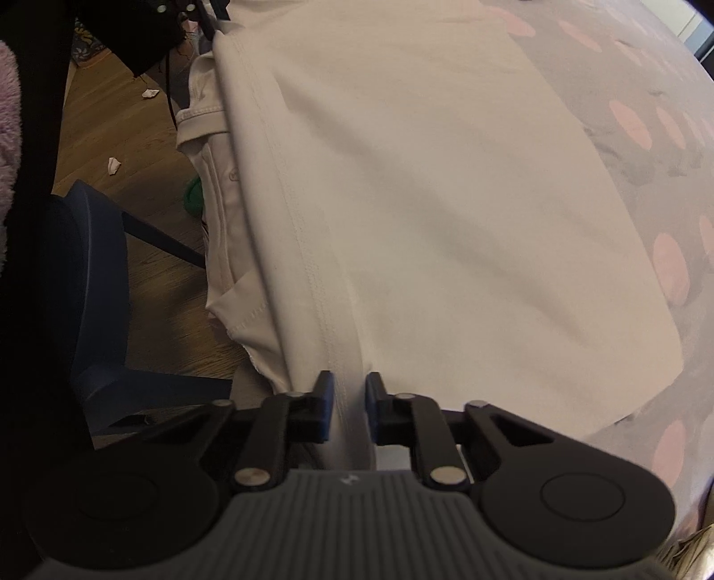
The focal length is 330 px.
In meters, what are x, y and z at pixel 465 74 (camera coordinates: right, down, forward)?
(0.095, -0.189, 0.220)

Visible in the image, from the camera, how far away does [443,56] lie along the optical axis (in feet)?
0.732

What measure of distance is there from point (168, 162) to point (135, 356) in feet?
1.659

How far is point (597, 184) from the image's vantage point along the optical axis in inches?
8.21

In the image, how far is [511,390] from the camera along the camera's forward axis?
17.5 cm

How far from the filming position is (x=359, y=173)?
0.197 metres

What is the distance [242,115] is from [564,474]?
0.245 metres

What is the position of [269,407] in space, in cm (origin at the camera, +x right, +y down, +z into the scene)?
(-2.2, 2.9, 8.7)

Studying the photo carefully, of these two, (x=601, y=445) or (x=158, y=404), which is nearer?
(x=601, y=445)

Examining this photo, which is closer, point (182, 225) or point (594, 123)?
point (594, 123)

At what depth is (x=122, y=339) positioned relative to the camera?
26.0cm

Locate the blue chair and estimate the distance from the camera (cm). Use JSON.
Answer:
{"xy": [94, 250], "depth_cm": 22.7}

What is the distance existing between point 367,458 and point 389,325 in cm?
7.1

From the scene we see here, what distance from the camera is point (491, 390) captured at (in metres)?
0.174

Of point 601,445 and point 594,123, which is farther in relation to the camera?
point 594,123

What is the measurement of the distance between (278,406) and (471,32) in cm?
35.9

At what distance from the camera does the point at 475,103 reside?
0.701ft

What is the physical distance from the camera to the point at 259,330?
189 mm
